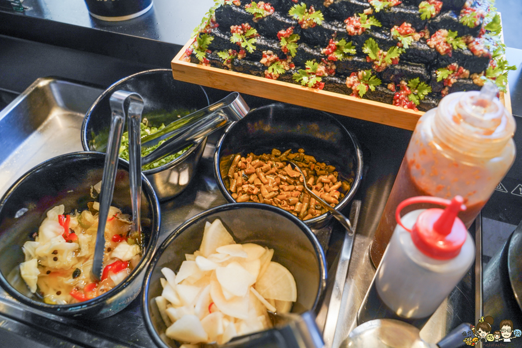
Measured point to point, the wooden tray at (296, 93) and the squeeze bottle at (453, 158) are 8.1 inches apart.
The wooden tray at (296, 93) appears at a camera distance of 20.0 inches.
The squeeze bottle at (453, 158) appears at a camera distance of 14.0 inches.
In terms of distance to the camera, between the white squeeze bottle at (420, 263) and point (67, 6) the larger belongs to point (67, 6).
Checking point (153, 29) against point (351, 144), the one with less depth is point (351, 144).
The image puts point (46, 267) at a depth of 18.6 inches.
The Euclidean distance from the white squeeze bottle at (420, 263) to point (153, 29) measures 18.8 inches.
